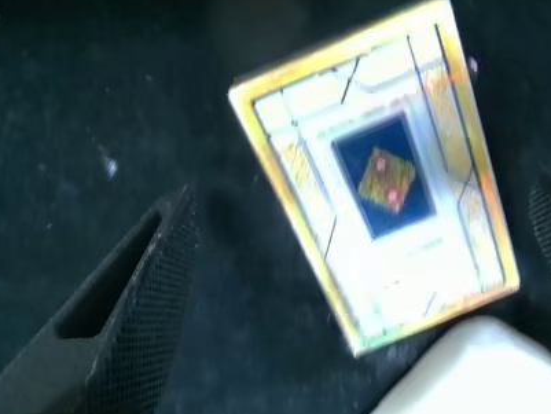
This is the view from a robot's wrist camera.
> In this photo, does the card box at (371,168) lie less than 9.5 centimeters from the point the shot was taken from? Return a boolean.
False
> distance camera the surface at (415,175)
12.4 centimeters.
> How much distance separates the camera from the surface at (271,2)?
12.2 centimeters.
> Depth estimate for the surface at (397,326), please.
14.5 centimeters.
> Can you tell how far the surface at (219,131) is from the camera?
13.5 centimeters.
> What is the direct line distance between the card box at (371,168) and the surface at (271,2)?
5.3 centimeters.
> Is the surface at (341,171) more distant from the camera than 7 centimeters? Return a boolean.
True
